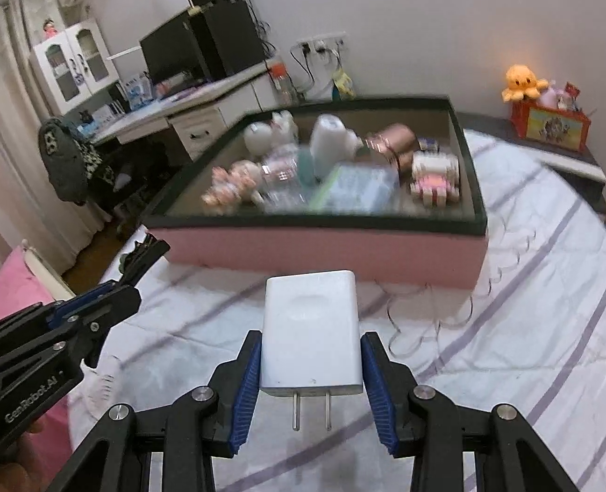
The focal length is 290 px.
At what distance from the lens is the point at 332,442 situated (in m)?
0.126

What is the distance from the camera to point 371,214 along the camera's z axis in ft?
0.520

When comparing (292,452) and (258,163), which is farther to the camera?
(258,163)

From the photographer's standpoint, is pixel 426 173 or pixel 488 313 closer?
pixel 488 313

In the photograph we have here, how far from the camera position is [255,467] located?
0.401 feet

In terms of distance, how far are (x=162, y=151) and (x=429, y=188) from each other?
1.951m

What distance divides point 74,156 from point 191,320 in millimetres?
1688

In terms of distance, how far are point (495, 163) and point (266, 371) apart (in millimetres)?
301

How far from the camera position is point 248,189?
268 millimetres

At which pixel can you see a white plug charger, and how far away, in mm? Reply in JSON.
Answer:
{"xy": [310, 335], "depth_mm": 104}

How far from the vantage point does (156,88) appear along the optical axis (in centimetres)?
162.5

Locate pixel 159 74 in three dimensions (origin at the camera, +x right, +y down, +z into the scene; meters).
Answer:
(-0.872, -1.056, 1.366)

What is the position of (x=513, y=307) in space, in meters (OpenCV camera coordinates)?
(0.135, 0.037, 0.146)

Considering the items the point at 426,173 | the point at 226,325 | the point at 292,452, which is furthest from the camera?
the point at 426,173

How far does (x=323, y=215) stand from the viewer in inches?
6.65

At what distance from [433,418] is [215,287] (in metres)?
0.200

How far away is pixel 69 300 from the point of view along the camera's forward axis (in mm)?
131

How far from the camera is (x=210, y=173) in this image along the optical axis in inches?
12.74
